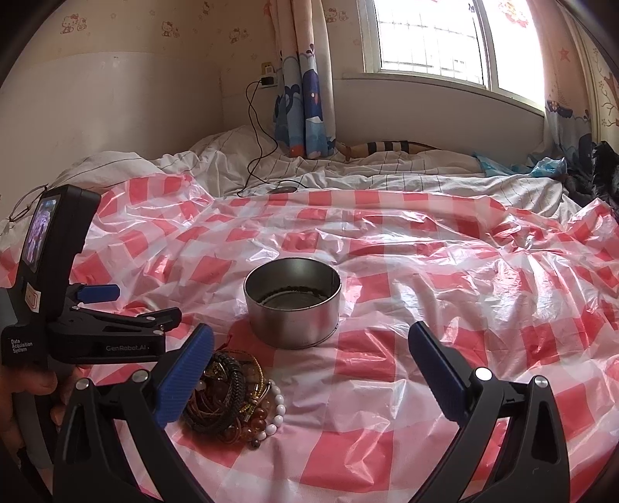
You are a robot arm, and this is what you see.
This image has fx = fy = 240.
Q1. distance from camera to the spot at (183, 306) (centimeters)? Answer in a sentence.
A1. Relative to the camera, the spot at (183, 306) sits at a depth of 29 cm.

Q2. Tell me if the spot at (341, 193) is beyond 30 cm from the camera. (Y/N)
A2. Y.

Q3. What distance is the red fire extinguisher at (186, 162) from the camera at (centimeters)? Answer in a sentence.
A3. I'd need a view that shows the red fire extinguisher, and this one doesn't.

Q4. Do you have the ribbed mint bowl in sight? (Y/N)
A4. N.

